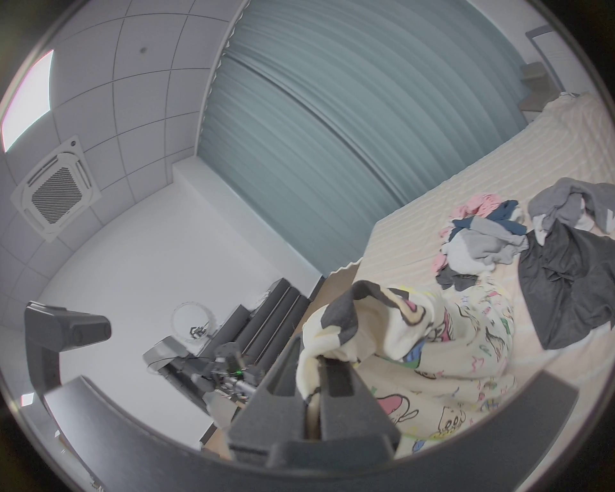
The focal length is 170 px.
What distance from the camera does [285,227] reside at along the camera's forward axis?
232.5cm

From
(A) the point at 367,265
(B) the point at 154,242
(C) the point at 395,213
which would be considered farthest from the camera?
(B) the point at 154,242

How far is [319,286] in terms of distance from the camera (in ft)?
8.221

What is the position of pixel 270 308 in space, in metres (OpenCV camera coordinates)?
(-0.463, 0.790, 2.004)

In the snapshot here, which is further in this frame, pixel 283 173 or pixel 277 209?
pixel 277 209

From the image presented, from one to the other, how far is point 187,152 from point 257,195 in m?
1.439

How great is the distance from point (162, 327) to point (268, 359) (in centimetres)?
136.8

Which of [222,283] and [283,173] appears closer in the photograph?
[283,173]

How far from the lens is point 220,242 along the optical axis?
232.0cm

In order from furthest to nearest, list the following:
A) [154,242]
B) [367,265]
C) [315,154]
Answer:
[154,242] → [315,154] → [367,265]

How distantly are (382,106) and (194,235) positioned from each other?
2684mm

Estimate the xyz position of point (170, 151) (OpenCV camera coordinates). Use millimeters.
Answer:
(-1951, -1351, 1743)

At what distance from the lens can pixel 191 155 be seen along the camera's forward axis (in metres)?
2.147

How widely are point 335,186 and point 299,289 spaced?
1.461m

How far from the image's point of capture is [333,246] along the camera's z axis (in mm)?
2158

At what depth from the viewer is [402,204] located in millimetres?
1388

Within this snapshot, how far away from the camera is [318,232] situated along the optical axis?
2.121 meters

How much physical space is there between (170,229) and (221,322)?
1.524 meters

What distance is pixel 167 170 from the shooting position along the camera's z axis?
1.953 metres

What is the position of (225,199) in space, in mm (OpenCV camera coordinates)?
(-1201, -683, 2222)

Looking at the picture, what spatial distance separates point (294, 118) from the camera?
1.332 meters

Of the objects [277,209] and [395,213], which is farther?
[277,209]

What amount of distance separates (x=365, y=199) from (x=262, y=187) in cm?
130.4
